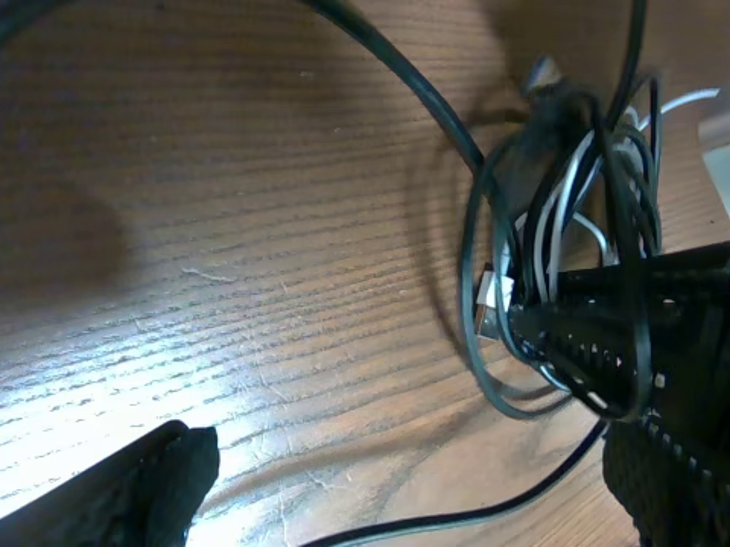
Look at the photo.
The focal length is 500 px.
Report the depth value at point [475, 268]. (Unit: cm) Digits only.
18.9
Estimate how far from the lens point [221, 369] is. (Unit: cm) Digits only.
14.4
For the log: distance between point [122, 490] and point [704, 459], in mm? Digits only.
84
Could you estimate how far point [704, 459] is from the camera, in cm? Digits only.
6.6
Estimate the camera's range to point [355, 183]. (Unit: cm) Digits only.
15.5
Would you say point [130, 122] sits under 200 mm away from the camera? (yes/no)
yes
